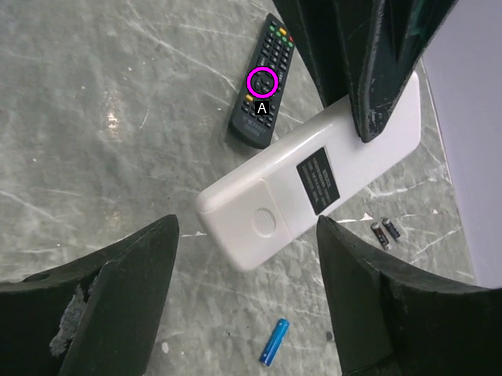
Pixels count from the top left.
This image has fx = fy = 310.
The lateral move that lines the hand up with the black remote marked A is 1.0 centimeters to the right.
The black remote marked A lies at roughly 32.9 centimeters from the camera.
